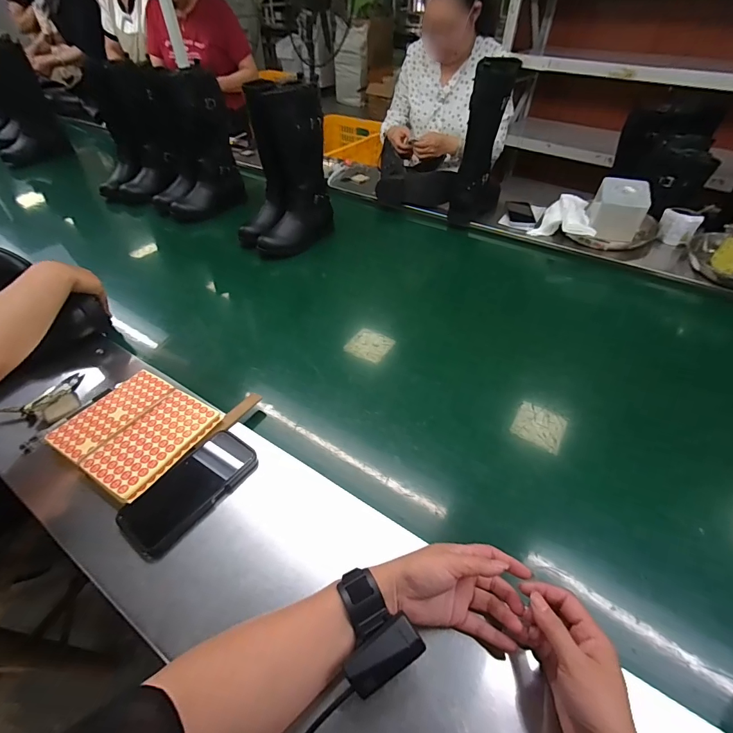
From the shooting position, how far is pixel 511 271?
108.5 centimetres

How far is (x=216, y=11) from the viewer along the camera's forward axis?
160.7 cm

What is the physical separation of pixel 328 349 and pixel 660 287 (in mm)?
864

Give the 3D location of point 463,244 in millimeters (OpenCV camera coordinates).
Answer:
(291, -368, 1135)

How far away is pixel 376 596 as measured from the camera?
361 mm

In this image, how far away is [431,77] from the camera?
129.0 cm

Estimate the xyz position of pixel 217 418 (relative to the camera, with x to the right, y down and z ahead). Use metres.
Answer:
(-0.221, 0.077, 0.558)

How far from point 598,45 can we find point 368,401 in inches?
97.44

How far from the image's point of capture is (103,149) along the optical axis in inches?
85.61

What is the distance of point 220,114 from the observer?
1.07 meters

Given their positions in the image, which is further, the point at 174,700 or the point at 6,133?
the point at 6,133

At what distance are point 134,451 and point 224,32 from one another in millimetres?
1951

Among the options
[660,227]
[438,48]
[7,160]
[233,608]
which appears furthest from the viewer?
[7,160]

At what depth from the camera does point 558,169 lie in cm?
214.8

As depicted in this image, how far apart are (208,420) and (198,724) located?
340 millimetres

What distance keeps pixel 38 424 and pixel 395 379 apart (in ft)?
1.86

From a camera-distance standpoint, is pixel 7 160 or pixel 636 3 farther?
pixel 636 3

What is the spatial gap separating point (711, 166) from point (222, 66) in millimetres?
1869

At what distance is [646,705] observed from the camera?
13.93 inches

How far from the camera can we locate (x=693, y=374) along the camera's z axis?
39.61 inches

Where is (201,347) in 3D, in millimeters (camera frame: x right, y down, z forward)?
(-842, -97, 1928)

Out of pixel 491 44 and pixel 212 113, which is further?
pixel 491 44

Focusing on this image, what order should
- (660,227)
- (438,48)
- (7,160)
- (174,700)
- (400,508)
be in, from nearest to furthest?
(174,700)
(400,508)
(660,227)
(438,48)
(7,160)
